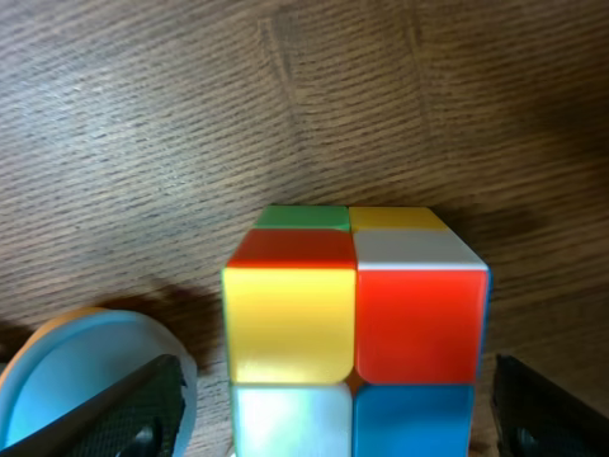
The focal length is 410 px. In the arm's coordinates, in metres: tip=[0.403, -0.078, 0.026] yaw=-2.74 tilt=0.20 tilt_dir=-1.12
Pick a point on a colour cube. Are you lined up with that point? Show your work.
Colour cube: at (357, 283)
Spot straight below the gripper: (335, 374)
Error right in the image ≈ 0.004 m
Error up in the image ≈ 0.028 m
Image right, in the arm's axes = (cos(yaw), sin(yaw)) = (cos(-2.74), sin(-2.74)) = (-0.920, -0.391)
Image up, in the arm's axes = (-sin(yaw), cos(yaw)) = (0.391, -0.920)
Move = error right × image right + error up × image up = 0.004 × (-0.920, -0.391) + 0.028 × (0.391, -0.920) = (0.007, -0.027) m
New position = tip + move = (0.403, -0.078) + (0.007, -0.027) = (0.410, -0.105) m
Length of the move = √(0.007² + (-0.027)²) = 0.028 m
Lined up (within 0.02 m)? 0.028 ≥ 0.02, so no
